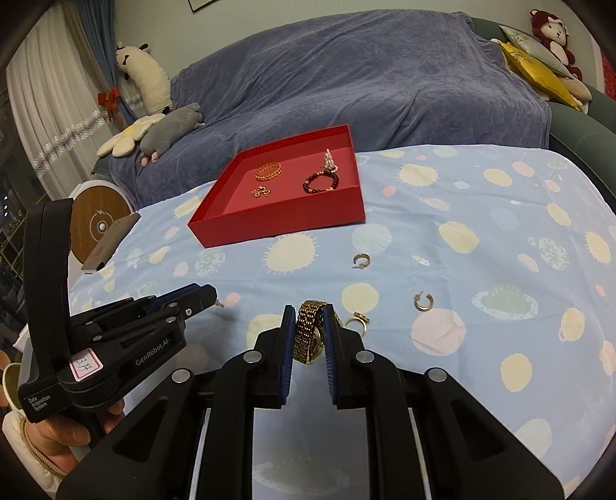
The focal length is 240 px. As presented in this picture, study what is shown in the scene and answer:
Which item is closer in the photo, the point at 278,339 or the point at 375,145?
the point at 278,339

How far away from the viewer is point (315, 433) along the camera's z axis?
13.8 centimetres

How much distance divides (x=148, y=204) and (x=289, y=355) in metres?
1.366

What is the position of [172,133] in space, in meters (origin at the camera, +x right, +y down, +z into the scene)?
(-0.750, -0.641, 1.037)

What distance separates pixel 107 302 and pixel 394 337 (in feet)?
1.523

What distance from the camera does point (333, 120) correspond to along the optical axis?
0.748m

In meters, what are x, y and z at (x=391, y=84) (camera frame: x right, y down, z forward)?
(0.359, -0.713, 0.793)

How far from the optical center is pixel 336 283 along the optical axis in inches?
9.20

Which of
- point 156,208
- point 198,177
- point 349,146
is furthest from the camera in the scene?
point 198,177

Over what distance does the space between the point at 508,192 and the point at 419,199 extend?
0.147m

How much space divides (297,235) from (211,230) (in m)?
0.119

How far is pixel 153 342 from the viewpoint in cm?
9.6

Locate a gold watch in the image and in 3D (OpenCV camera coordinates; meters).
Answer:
(308,334), at (0.000, 0.043, 0.116)

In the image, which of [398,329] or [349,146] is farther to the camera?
[349,146]

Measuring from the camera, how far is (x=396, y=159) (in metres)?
0.371

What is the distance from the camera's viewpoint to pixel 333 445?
5.05 inches

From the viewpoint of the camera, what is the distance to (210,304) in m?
0.184

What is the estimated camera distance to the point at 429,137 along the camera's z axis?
27.34 inches
